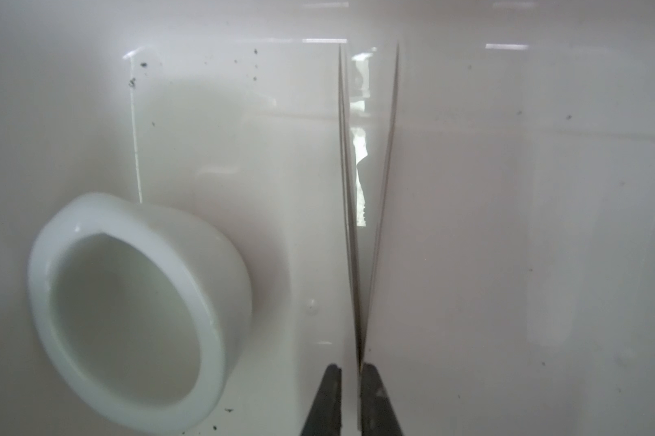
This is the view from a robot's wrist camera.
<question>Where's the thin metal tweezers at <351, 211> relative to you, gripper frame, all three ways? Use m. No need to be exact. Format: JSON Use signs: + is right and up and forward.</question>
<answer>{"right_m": 0.00, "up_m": 0.05, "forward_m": 0.03}</answer>
